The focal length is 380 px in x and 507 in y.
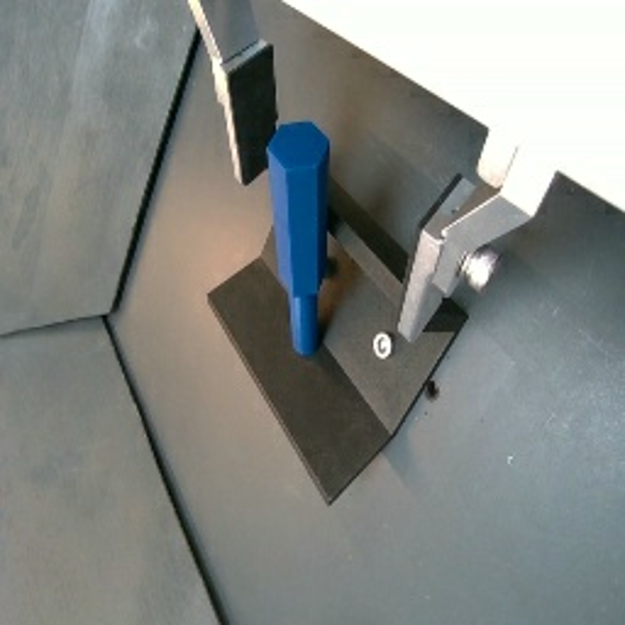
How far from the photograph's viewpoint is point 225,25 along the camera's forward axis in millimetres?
132

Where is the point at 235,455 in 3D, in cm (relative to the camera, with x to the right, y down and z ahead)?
(-5.1, 7.7, 27.4)

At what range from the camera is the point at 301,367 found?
8.26 inches

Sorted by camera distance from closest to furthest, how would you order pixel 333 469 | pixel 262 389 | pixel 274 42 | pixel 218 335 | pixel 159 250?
pixel 333 469
pixel 262 389
pixel 274 42
pixel 218 335
pixel 159 250

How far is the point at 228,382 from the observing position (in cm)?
28.0

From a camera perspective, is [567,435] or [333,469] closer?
[567,435]

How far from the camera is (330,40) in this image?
22.7cm

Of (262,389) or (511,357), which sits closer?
(511,357)

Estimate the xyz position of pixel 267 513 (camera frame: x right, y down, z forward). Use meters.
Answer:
(-0.026, 0.101, 0.253)

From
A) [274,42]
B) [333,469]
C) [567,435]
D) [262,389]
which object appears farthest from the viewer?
[274,42]

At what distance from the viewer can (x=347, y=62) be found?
0.22 m

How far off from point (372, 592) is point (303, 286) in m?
0.13

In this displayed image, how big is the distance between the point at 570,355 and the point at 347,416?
0.325ft

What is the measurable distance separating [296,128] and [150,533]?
0.27 metres

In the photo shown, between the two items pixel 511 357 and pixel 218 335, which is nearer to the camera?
pixel 511 357

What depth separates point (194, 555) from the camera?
0.30 m

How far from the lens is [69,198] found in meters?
0.35

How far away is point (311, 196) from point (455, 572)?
14.5 cm

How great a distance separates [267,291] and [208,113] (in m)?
0.14

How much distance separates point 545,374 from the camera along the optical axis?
0.510 feet

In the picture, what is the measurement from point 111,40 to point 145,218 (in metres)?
0.11

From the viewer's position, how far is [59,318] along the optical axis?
15.32 inches

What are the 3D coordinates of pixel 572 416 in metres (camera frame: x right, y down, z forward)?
(0.106, 0.031, 0.150)
